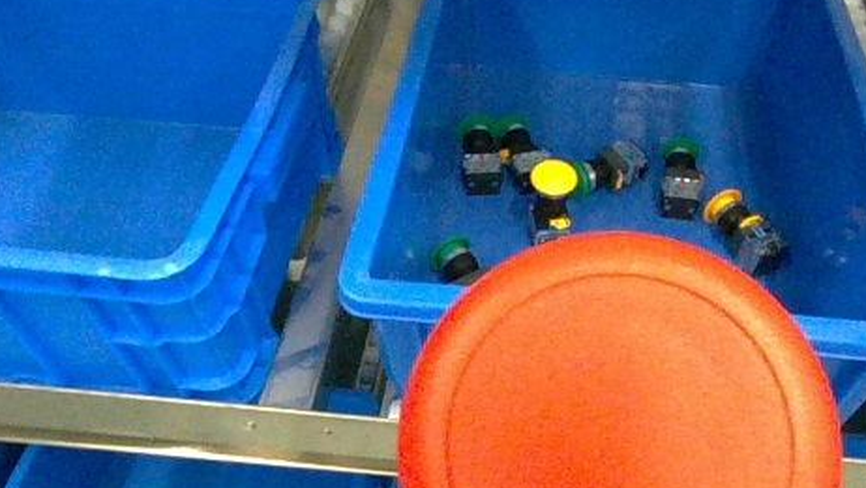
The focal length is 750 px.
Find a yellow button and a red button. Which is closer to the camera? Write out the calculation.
Yellow button: at (553, 179), depth ~ 64.3 cm
Red button: at (617, 451), depth ~ 6.3 cm
Comparison: 6.3 < 64.3
Closer to the camera: red button
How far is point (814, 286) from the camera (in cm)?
56.4
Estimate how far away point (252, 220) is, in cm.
49.9
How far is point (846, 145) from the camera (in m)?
0.547
